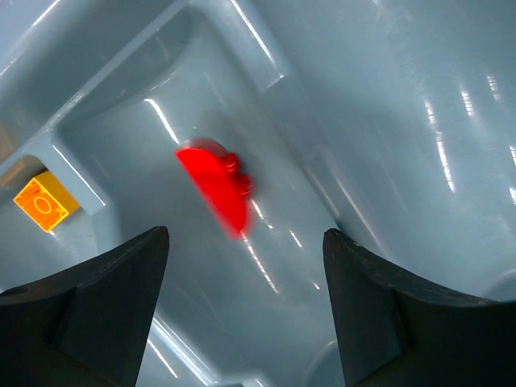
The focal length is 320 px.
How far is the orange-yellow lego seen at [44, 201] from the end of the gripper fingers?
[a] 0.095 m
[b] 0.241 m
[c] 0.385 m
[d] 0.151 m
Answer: d
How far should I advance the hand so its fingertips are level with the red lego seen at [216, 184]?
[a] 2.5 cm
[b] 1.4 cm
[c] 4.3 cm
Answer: c
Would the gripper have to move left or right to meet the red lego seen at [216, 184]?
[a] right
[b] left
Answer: b
